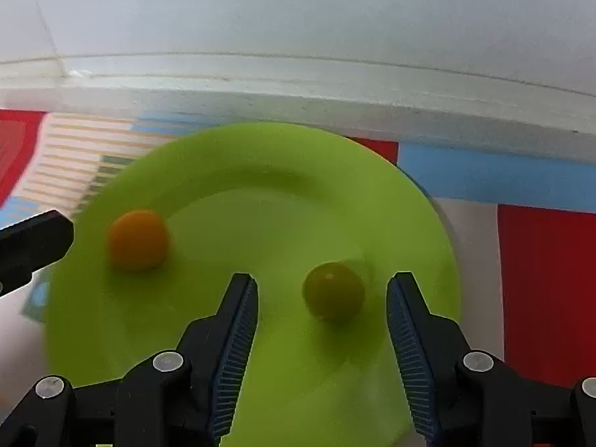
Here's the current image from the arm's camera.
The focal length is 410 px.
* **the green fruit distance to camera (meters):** 0.181
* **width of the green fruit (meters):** 0.029
